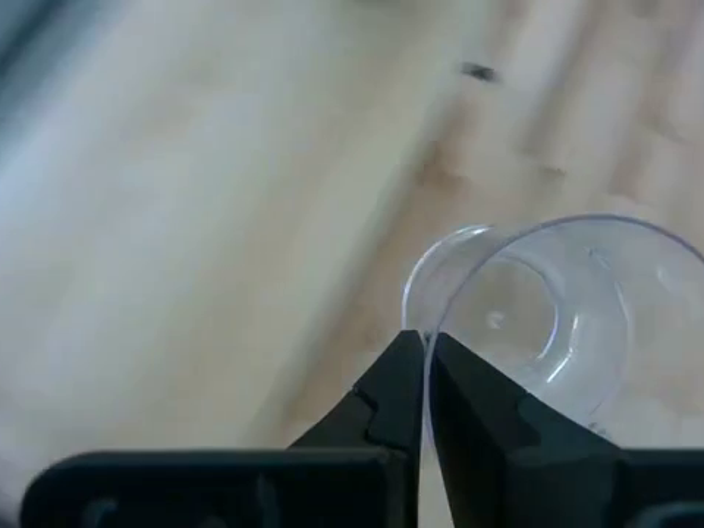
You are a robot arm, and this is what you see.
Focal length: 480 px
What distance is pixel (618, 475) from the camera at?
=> It's 3.4 centimetres away.
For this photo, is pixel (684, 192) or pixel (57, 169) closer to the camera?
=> It's pixel (57, 169).
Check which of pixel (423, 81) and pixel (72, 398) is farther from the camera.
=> Probably pixel (423, 81).
